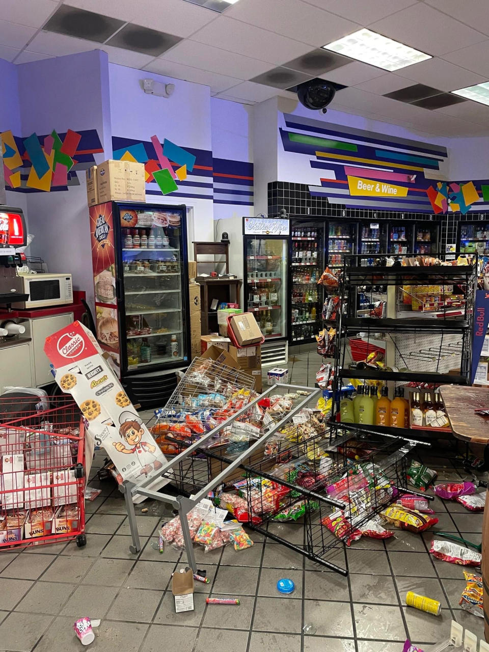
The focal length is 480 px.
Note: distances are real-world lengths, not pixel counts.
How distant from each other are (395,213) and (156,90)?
527cm

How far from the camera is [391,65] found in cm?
591

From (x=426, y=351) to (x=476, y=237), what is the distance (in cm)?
738

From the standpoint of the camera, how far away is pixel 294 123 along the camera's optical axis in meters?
7.43

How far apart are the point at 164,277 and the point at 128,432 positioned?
2713mm

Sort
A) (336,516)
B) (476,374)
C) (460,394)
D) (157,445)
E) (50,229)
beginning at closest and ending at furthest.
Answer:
(460,394) → (336,516) → (157,445) → (476,374) → (50,229)

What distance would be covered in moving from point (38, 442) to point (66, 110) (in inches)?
162

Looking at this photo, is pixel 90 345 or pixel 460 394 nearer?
pixel 460 394

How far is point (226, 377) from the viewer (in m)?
4.36

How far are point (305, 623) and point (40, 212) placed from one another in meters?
5.35

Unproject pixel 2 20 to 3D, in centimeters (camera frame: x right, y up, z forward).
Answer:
(-228, 289, 448)

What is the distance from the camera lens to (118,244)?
5000 millimetres

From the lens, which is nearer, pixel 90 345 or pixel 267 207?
pixel 90 345

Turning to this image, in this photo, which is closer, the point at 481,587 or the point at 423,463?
the point at 481,587

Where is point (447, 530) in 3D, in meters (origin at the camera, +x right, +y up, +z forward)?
(1.25, -1.26, 2.93)

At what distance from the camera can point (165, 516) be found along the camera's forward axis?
319 centimetres

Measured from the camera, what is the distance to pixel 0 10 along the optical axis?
4328mm

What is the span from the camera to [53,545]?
289 cm

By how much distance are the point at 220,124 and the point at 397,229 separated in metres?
4.37

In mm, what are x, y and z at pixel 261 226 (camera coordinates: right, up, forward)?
(236, 1415, 6785)

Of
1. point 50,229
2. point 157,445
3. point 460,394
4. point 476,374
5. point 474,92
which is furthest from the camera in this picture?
point 474,92

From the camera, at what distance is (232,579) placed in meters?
2.53

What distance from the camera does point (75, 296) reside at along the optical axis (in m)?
5.76
